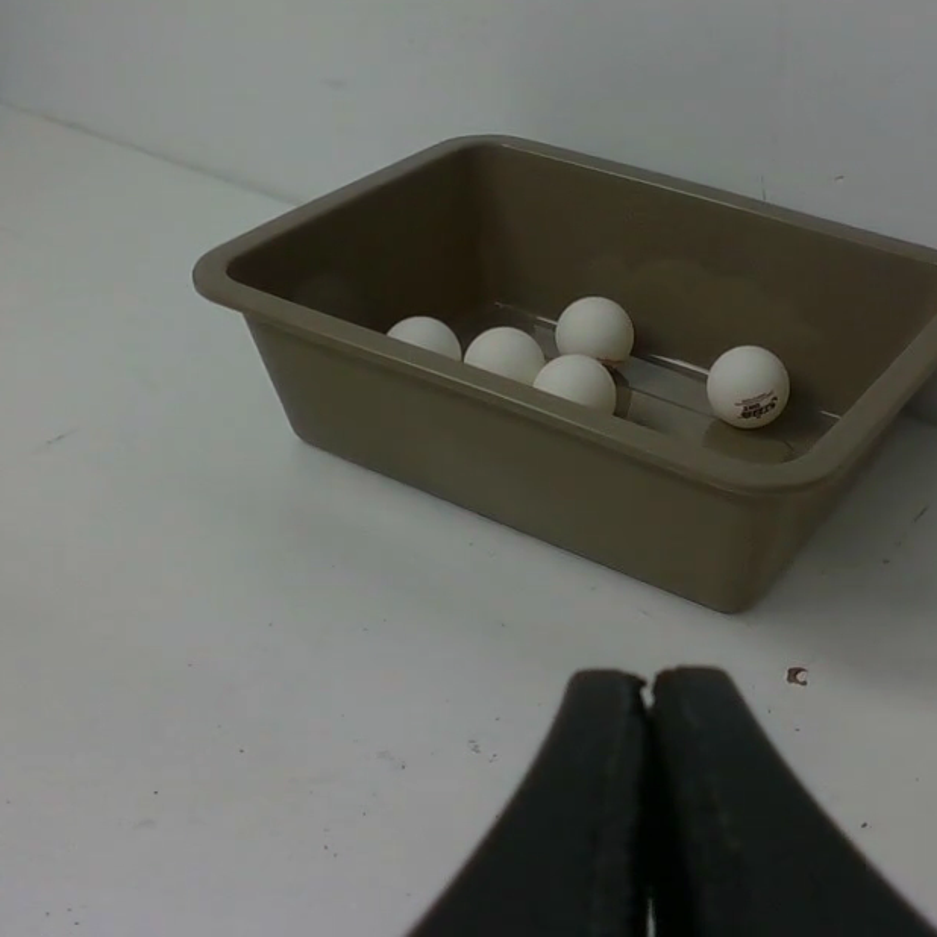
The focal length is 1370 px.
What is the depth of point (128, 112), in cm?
94.0
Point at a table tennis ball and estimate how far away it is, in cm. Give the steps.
Position in the image: (746, 388)
Edge pixels: (707, 387), (789, 387)
Apparent size = 789 − 707 = 82 px
Real size ≈ 3.9 cm
Depth = focal length × real size / apparent size = 1370 × 3.9 / 82 = 65.2 cm
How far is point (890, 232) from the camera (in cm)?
66.7
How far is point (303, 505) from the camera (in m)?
0.62
